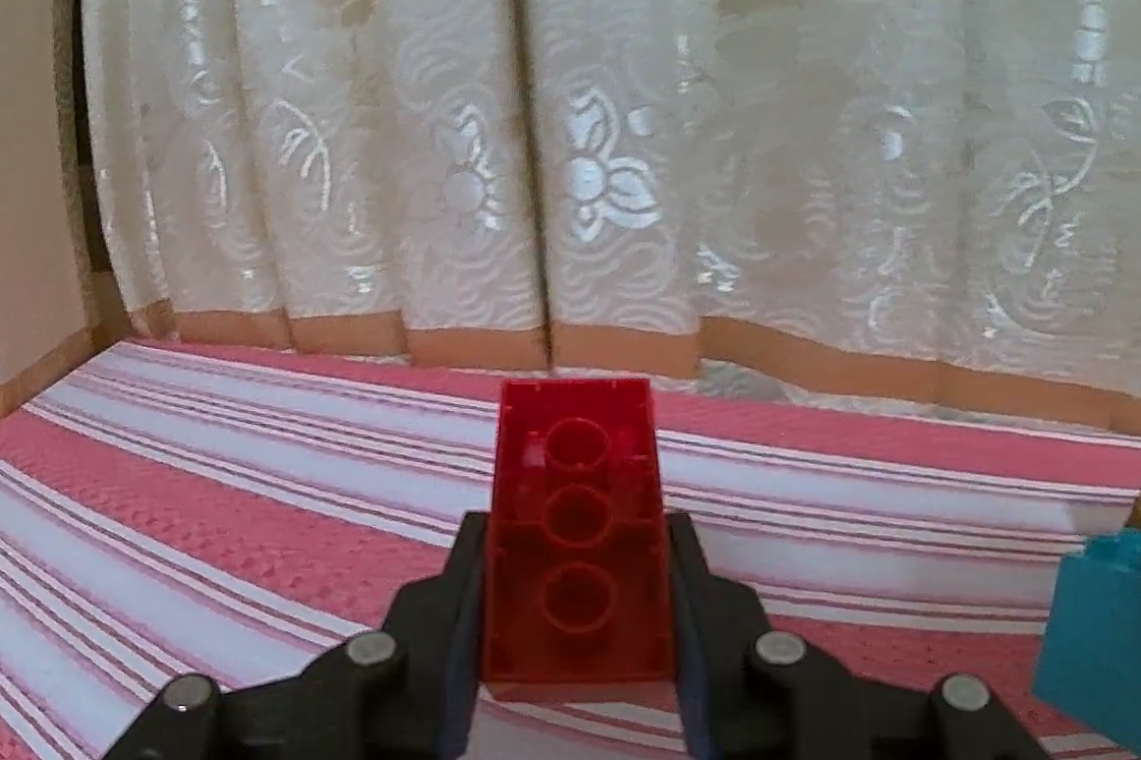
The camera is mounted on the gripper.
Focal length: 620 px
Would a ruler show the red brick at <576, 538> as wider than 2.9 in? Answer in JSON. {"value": false}
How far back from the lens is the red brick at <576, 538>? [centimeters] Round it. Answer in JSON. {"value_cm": 11}
